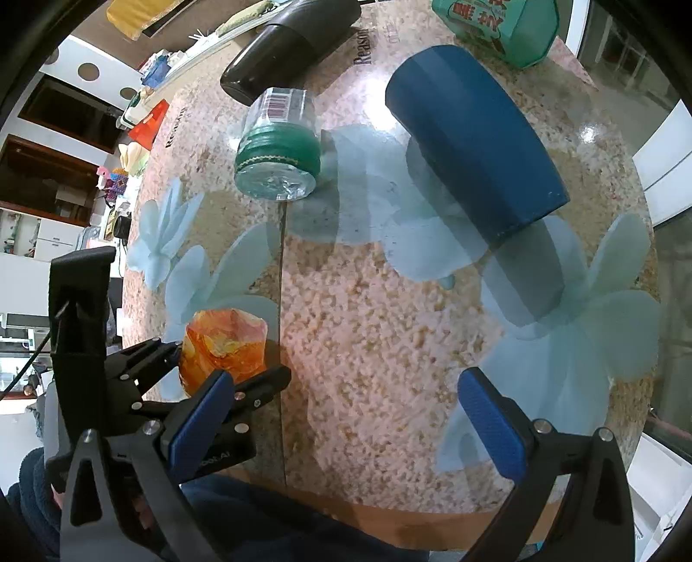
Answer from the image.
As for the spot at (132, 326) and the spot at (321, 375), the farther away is the spot at (132, 326).
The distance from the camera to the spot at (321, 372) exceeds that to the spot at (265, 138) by 4.3 cm.
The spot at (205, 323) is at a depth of 15.1 cm.
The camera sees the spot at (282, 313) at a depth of 20.3 cm.
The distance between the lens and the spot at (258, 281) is 21.3 cm.
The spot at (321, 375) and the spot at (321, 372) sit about 0.3 cm from each other.
